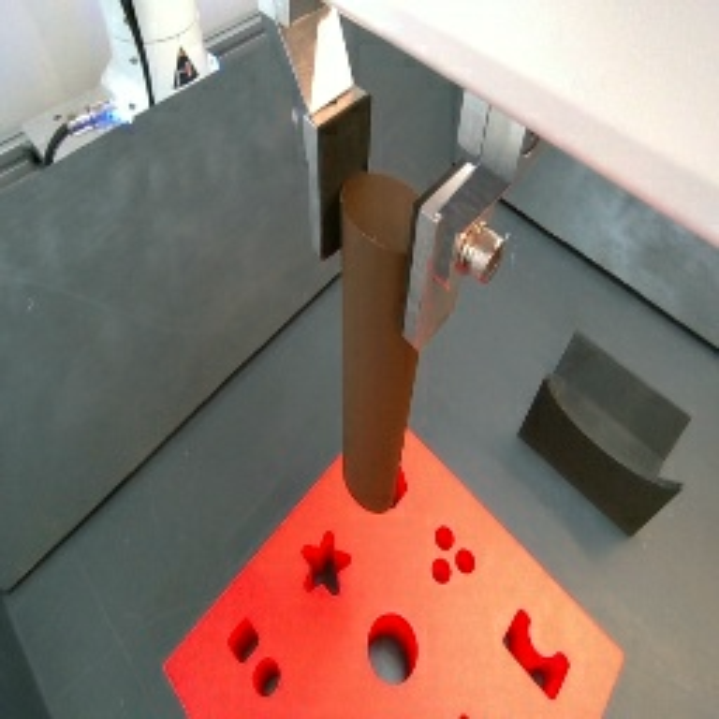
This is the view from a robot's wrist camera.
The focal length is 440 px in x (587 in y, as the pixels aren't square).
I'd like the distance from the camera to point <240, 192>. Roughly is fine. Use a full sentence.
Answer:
From where the picture was taken, point <240, 192> is about 46 cm away.
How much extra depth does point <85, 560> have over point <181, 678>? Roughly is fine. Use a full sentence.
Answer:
The depth of point <85, 560> minus the depth of point <181, 678> comes out to 8 cm.
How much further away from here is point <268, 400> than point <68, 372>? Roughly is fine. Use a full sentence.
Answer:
Point <268, 400> is farther from the camera than point <68, 372> by 8 cm.
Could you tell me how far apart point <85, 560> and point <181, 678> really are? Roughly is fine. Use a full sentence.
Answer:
The straight-line distance between point <85, 560> and point <181, 678> is 14 cm.
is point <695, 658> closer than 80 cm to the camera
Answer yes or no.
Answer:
yes
